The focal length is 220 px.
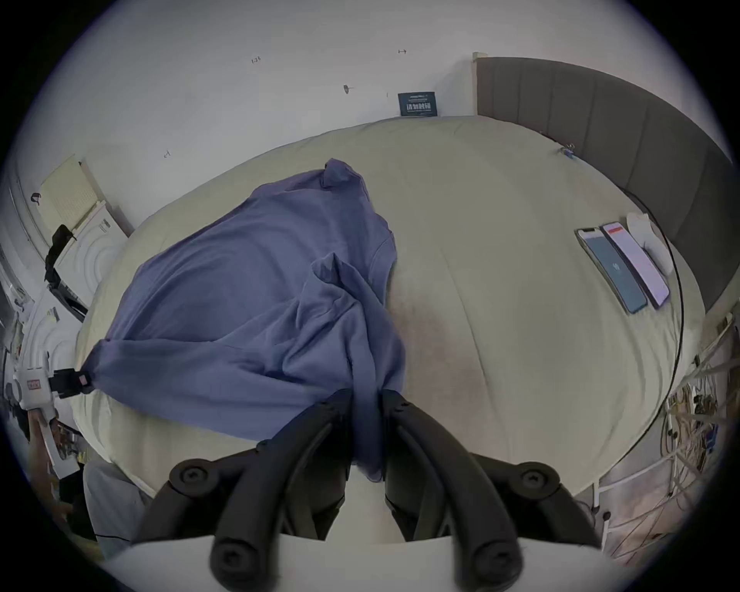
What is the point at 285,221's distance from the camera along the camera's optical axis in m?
0.269

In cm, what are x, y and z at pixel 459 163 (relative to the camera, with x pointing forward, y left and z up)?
(33.9, -16.7, 24.7)

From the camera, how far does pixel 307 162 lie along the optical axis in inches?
18.92

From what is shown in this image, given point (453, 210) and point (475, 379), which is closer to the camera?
point (475, 379)

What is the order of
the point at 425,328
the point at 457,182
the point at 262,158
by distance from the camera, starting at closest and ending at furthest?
the point at 425,328 < the point at 457,182 < the point at 262,158

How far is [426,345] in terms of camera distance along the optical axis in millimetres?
175

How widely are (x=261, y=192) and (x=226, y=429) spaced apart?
13.48 inches

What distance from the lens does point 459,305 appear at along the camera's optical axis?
187 mm

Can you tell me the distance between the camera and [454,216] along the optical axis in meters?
0.254

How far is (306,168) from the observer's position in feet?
1.467

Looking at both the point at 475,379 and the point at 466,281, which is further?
the point at 466,281

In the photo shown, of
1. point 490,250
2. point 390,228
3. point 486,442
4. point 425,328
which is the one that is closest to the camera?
point 486,442

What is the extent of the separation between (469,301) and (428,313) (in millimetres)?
40

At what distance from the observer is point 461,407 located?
14.3cm

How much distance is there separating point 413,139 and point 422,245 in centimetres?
42.4

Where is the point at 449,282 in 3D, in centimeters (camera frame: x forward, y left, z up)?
(20.2, -7.6, 1.3)

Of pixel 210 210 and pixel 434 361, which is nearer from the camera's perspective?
pixel 434 361

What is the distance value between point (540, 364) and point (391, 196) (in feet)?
0.916

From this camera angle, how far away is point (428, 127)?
542 mm

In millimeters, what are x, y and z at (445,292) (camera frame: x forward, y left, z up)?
(197, -70, 3)

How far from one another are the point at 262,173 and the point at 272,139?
1.514ft

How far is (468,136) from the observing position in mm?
441

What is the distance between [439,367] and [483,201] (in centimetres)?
23.9
